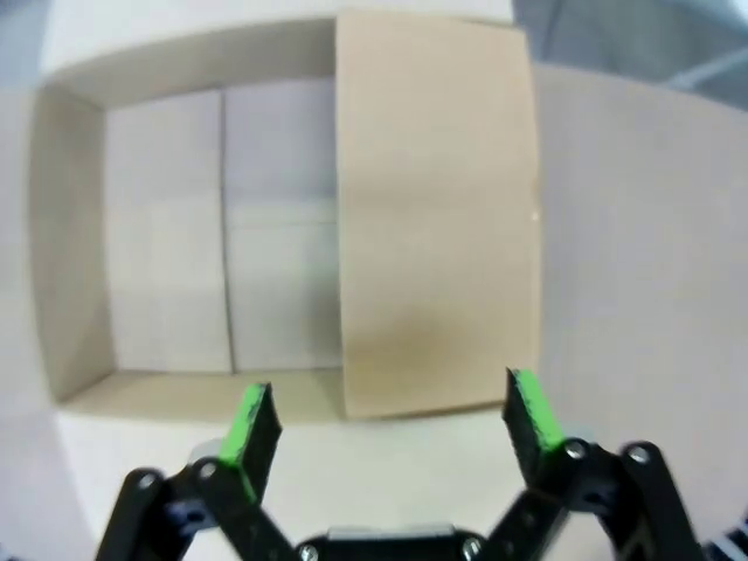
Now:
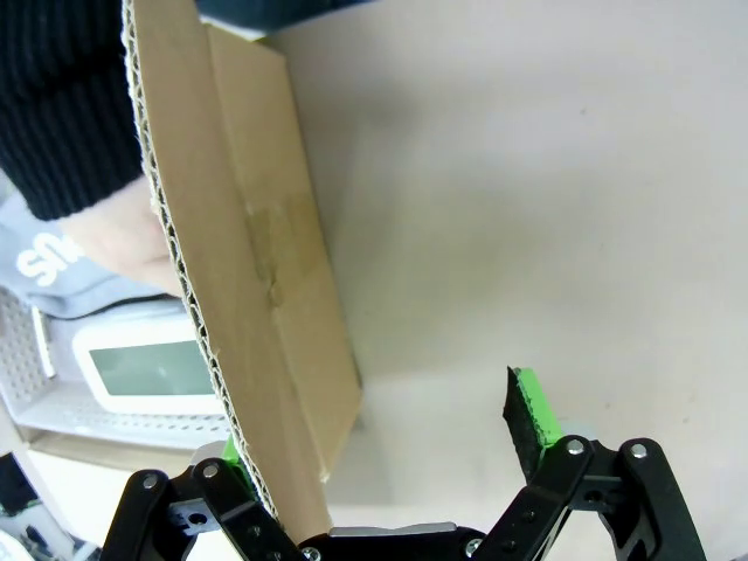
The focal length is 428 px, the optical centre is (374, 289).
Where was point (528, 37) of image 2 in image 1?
[630, 117]
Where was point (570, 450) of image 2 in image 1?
on the gripper
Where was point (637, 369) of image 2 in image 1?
[672, 350]
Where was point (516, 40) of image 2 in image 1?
[623, 116]
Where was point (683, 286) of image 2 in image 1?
[699, 292]
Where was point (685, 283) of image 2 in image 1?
[701, 290]
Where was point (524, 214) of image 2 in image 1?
[619, 229]
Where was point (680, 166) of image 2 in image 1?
[701, 214]
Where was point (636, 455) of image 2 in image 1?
on the gripper
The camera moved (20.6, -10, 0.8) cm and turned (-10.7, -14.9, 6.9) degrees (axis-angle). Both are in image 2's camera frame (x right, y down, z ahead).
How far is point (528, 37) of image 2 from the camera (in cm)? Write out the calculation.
Match in image 1: (630, 117)
Lens distortion: too large to triangulate
Depth by eye: about 22.5 cm
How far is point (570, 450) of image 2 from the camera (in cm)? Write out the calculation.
Match in image 1: it moves with the camera, so can't triangulate
Depth by eye: about 9.3 cm
